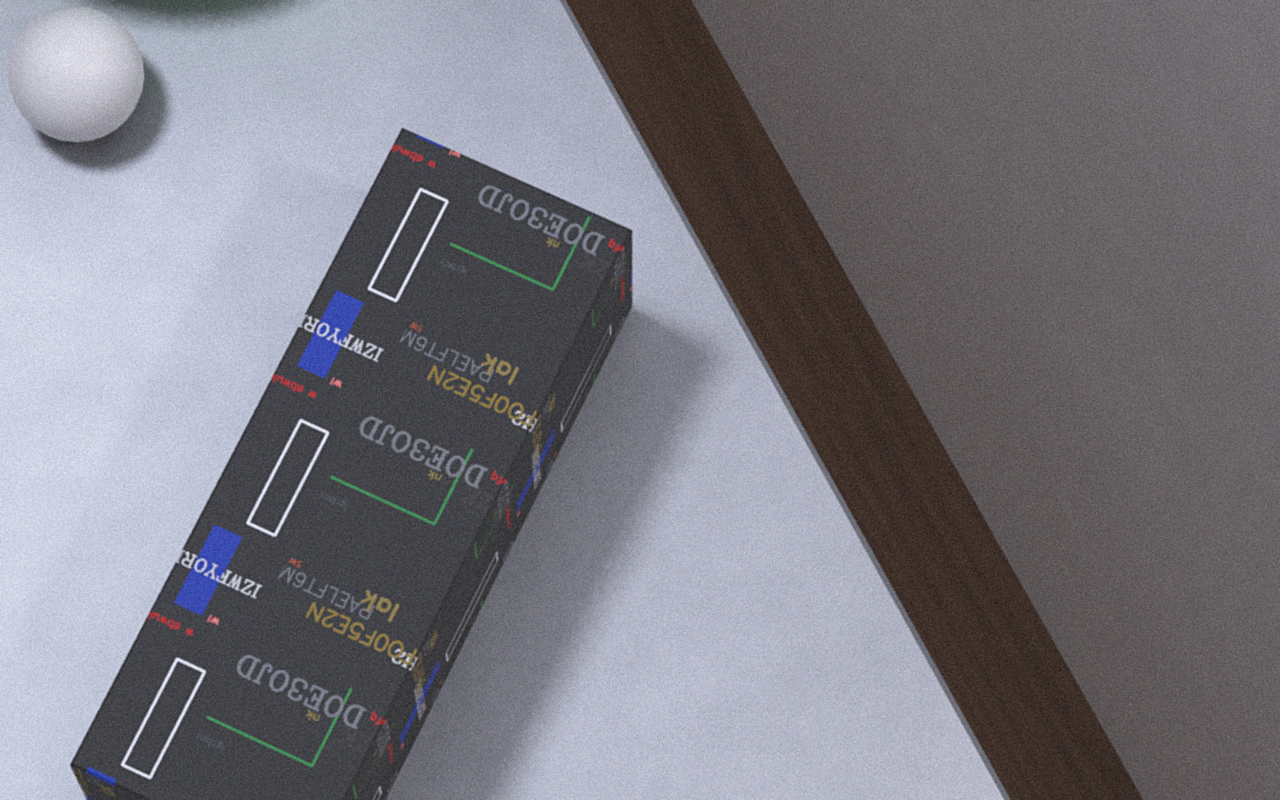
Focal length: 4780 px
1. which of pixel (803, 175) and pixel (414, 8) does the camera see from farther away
Pixel (803, 175).
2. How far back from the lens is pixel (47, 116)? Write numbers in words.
One hundred forty centimetres.
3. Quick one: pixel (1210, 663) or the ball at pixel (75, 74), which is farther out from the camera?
Pixel (1210, 663).
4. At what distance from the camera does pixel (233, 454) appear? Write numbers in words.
One hundred thirty-two centimetres.
